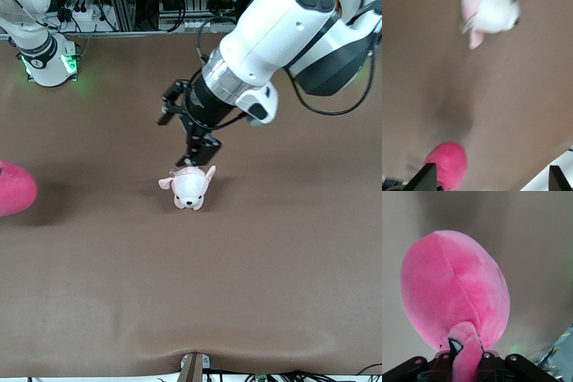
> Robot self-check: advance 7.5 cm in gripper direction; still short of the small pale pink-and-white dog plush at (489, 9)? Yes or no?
yes
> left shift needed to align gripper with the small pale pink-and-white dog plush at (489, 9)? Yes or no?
yes
